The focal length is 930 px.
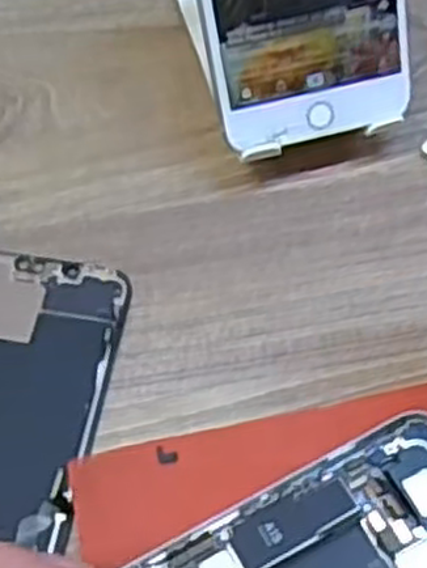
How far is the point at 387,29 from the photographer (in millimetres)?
360

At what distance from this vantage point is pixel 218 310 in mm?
360

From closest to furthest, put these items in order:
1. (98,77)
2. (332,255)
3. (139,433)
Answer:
(139,433) < (332,255) < (98,77)

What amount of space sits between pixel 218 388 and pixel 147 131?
0.397ft

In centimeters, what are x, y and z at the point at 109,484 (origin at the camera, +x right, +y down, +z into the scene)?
(-3.2, 6.2, 28.6)

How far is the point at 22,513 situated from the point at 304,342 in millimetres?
120

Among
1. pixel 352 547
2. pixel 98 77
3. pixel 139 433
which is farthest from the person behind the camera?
pixel 98 77

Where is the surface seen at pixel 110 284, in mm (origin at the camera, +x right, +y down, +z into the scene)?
(-39, 1, 365)

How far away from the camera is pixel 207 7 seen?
1.131 feet

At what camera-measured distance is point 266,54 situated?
355mm

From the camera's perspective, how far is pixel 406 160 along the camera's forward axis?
389 mm

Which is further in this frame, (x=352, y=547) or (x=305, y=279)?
(x=305, y=279)

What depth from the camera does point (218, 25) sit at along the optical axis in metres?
0.347

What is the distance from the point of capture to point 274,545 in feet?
0.875

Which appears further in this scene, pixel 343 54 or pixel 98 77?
pixel 98 77

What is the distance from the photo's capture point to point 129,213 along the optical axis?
383 mm

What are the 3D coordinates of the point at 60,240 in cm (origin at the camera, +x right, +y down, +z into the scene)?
(-5.9, -1.6, 37.7)

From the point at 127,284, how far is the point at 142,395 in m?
0.047

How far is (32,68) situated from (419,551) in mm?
270

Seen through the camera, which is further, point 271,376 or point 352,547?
point 271,376

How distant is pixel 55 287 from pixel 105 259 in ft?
0.072

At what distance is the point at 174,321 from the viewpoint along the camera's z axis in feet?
1.176
